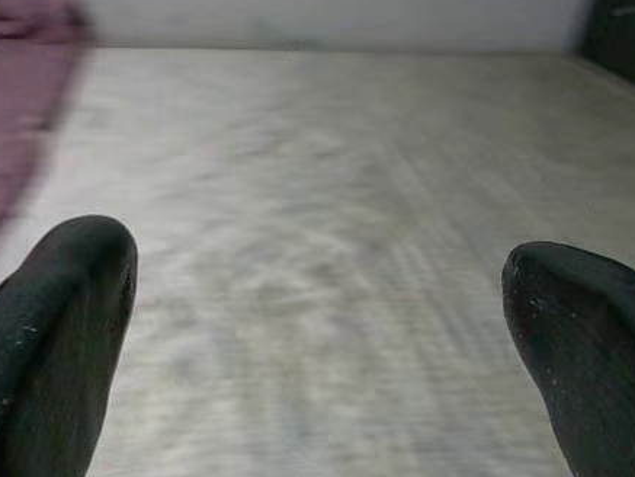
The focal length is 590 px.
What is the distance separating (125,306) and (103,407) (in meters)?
0.017

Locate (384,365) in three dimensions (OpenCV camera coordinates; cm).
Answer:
(6.6, 12.8, 60.4)

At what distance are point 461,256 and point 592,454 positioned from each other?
0.713 metres

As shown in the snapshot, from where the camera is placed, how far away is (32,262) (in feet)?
0.255

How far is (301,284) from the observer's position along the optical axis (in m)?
0.698

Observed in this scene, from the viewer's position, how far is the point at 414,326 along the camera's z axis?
25.88 inches

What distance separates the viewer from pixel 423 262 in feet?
2.484

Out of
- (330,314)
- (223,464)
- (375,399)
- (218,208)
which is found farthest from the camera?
(218,208)

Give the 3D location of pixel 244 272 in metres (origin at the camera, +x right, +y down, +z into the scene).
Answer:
(-0.089, 0.041, 0.706)

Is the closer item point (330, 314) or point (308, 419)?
point (308, 419)

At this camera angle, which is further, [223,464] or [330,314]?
[330,314]

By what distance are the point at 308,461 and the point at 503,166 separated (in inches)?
26.48

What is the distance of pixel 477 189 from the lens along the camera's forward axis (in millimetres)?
930

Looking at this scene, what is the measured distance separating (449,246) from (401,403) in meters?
0.286

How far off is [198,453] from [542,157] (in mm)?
817

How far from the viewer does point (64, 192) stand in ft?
2.673

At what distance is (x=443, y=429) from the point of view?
0.547 metres

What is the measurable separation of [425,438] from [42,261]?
510mm

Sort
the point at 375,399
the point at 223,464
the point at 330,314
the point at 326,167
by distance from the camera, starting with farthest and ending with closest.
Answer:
1. the point at 326,167
2. the point at 330,314
3. the point at 375,399
4. the point at 223,464

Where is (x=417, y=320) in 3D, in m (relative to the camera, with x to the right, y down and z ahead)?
(0.110, 0.091, 0.665)

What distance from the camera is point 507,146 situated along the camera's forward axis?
1.088m

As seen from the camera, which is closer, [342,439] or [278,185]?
[342,439]

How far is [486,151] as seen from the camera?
1.053 m
